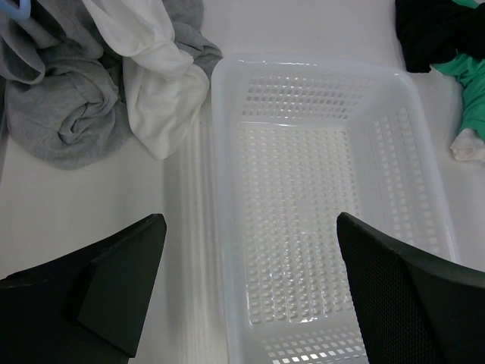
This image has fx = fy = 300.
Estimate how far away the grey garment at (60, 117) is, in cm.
32.9
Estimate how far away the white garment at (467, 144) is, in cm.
49.4
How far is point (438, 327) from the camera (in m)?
0.068
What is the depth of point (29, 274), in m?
0.075
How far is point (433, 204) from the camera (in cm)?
34.2
